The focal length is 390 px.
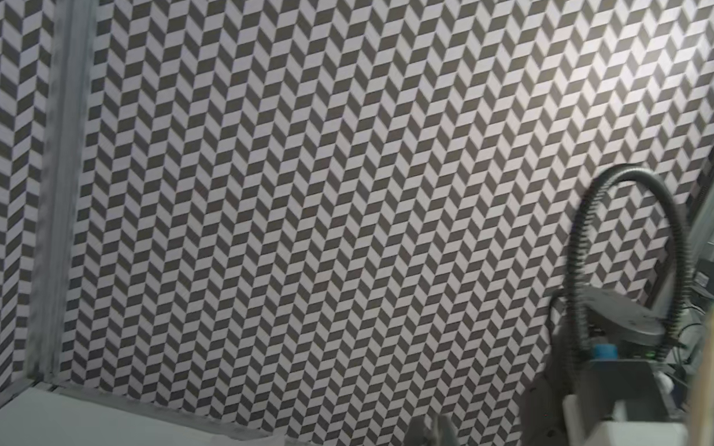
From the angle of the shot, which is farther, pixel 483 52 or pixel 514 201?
pixel 514 201

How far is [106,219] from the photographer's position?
0.67m

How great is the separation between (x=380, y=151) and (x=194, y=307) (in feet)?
1.30

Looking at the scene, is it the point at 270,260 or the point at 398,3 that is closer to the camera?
the point at 398,3

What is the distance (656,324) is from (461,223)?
39.5cm

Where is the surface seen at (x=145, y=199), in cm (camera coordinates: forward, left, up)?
(65.1, 31.9, 3.4)

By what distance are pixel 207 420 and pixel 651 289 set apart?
2.642 ft

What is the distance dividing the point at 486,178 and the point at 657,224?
0.972 ft

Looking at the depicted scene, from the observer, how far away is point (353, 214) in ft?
2.06

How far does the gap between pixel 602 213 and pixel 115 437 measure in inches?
32.69

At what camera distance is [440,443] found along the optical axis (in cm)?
7.5

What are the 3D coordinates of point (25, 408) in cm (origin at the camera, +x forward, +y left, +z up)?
(67.5, 49.5, -26.1)

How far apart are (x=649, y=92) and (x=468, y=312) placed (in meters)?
0.44

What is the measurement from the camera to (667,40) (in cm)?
51.1

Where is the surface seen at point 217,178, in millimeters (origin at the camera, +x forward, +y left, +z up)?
(632, 209, 63)

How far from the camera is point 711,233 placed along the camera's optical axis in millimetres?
548

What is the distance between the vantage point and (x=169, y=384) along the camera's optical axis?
742 millimetres

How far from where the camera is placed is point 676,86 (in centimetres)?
52.7

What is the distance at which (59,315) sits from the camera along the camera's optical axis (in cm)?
70.2

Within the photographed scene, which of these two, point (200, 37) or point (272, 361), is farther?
point (272, 361)

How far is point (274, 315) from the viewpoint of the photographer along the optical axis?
69.0cm
